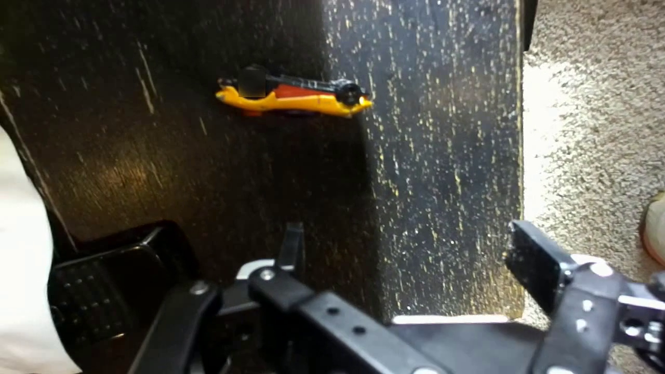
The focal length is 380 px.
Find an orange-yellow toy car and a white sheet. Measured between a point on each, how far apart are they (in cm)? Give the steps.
Orange-yellow toy car: pixel (296, 101), depth ≈ 17.5 cm
White sheet: pixel (23, 259), depth ≈ 21.1 cm
Offset in the image plane ≈ 17.4 cm
Depth offset = 21.1 - 17.5 = 3.6 cm
Distance = sqrt(offset in the image plane^2 + depth offset^2) = sqrt(17.4^2 + 3.6^2) = 17.8 cm
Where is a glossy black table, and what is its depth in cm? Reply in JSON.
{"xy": [442, 156], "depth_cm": 22.0}
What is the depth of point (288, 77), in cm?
18.0
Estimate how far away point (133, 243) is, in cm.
20.8
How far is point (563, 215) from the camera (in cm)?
71.2
